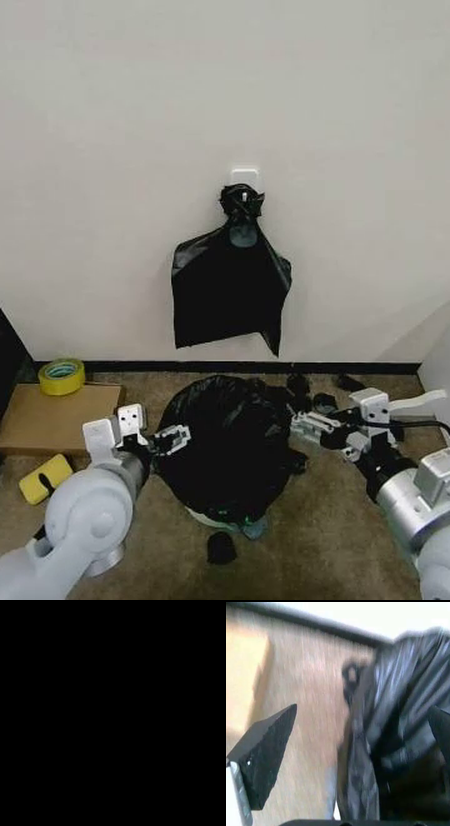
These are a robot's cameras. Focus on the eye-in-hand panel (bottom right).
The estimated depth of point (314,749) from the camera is 42.1 cm.
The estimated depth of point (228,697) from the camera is 36.4 cm.
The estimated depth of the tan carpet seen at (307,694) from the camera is 46.9 cm.
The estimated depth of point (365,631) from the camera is 46.1 cm.
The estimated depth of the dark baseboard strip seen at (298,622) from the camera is 46.6 cm.
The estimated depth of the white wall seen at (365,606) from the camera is 40.6 cm.
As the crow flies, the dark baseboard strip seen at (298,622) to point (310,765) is 29.4 cm.
